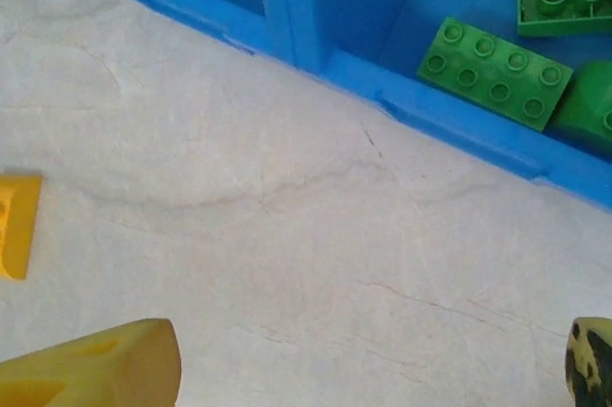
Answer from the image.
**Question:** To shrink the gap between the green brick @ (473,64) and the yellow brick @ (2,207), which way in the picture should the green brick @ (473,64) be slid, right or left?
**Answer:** left

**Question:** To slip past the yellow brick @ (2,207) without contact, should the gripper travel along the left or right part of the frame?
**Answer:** right

